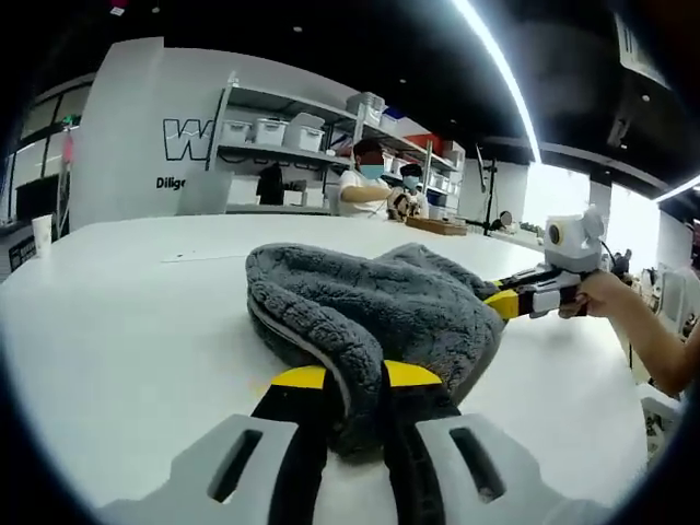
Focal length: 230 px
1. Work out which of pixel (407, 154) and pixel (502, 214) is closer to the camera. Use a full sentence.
Pixel (407, 154) and pixel (502, 214) differ in depth, and the closer of them is pixel (407, 154).
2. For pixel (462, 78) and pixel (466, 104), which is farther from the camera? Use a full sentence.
In terms of distance to the camera, between pixel (462, 78) and pixel (466, 104) the larger belongs to pixel (466, 104).
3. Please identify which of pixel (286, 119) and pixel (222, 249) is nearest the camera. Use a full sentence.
From the camera's viewpoint, the closer of pixel (286, 119) and pixel (222, 249) is pixel (222, 249).
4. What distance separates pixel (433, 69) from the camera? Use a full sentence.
From the look of it, pixel (433, 69) is 7.1 feet from the camera.
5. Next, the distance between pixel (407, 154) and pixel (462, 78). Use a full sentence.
In the real scene, pixel (407, 154) and pixel (462, 78) are separated by 5.8 feet, point to point.
